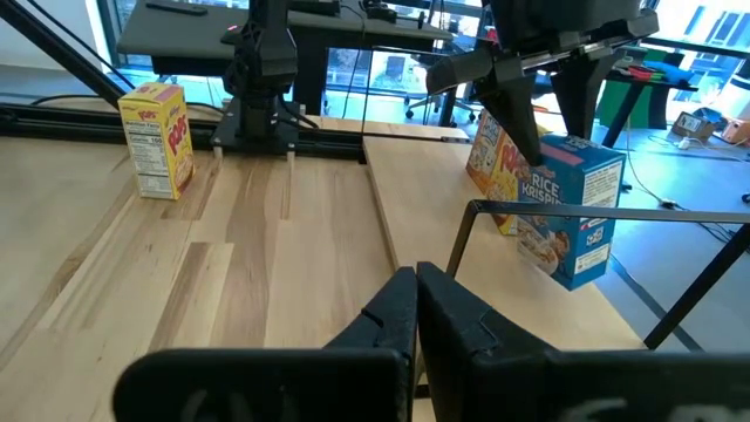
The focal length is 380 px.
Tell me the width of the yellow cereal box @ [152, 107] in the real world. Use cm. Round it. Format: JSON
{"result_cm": 7}

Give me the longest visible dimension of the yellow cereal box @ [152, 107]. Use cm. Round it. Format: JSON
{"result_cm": 13}

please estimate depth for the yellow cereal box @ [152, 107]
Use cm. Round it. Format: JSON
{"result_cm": 40}

